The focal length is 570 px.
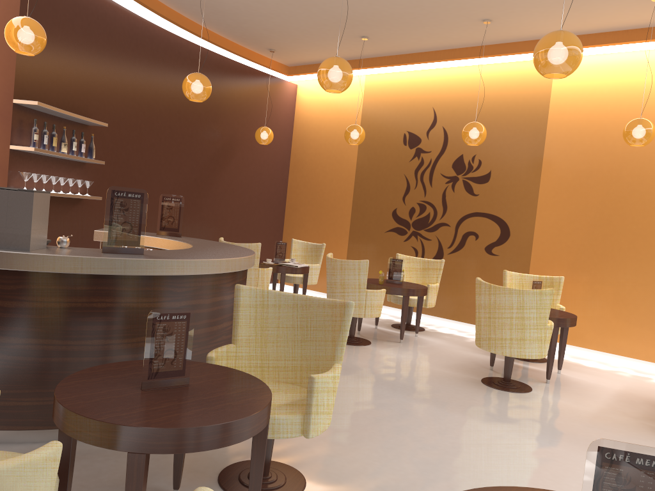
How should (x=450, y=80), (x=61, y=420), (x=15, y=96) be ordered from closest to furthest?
(x=61, y=420) → (x=15, y=96) → (x=450, y=80)

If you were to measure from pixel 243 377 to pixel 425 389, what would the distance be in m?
2.85

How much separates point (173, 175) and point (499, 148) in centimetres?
474

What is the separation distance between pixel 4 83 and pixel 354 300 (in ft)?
13.7

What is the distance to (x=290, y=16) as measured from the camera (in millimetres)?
7435

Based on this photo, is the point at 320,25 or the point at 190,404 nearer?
the point at 190,404

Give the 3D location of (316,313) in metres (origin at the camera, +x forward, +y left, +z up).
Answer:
(3.31, 0.06, -0.40)

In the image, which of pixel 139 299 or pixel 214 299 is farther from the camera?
pixel 214 299

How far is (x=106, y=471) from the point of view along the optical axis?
3007mm

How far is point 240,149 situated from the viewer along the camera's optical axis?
31.2 ft

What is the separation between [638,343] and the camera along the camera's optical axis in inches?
273

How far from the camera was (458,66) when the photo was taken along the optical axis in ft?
27.8

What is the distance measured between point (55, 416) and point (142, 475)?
1.43 feet

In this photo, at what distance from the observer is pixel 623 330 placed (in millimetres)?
7045

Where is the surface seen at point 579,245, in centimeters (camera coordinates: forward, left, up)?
(737, -328, 0)

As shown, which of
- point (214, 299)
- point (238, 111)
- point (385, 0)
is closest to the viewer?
point (214, 299)

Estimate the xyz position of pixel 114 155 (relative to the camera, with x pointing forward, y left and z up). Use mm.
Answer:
(7243, 2724, 1156)

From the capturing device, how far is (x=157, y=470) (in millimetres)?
3079

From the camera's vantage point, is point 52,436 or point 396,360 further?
point 396,360

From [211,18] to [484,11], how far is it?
12.0 feet

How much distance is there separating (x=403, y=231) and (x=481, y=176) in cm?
149

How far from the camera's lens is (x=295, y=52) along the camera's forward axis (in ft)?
29.7

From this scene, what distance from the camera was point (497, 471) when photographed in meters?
3.51
